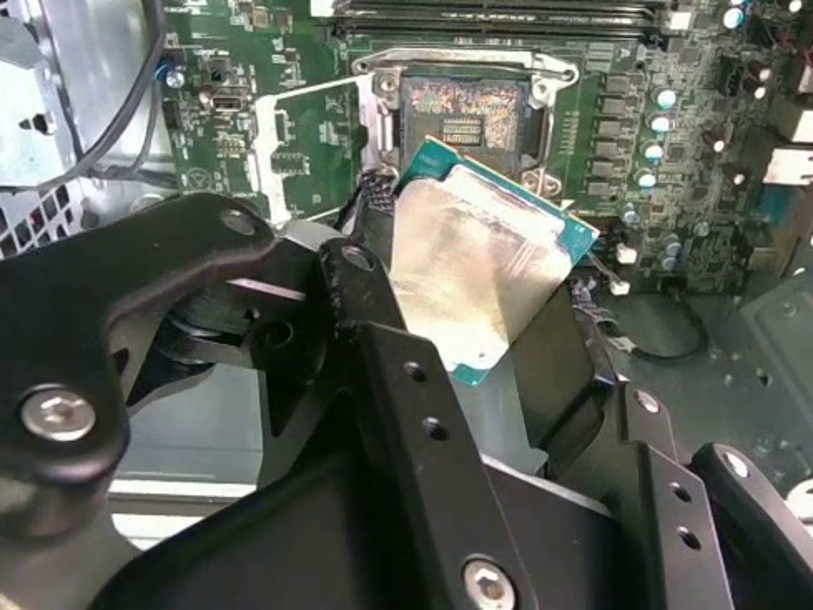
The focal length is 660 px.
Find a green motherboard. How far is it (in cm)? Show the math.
Position in the image: (594, 54)
Edge pixels: (165, 100), (770, 100)
Size in pixels = 770 - 165 = 605 px
Actual size ~ 28.2 cm
Depth = focal length * actual size / size in pixels = 660 * 28.2 / 605 = 30.8 cm
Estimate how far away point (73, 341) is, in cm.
7.0
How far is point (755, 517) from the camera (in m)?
0.098
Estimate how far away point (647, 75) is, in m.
0.299
